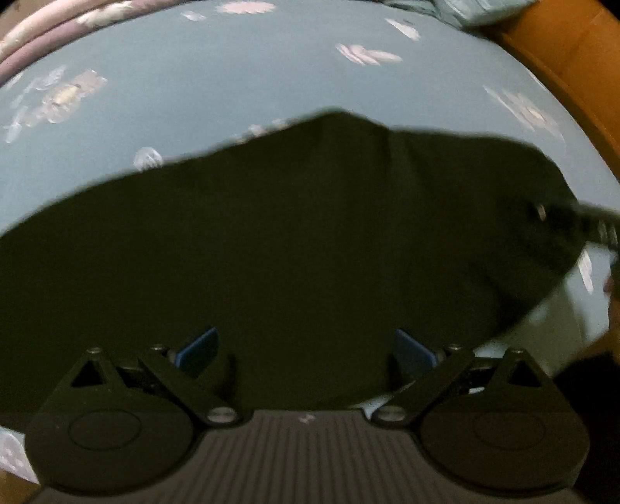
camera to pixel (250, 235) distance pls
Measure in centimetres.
21.9 centimetres.
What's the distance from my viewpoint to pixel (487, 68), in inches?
19.1 inches.
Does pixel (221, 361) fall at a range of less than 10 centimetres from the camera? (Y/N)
N.
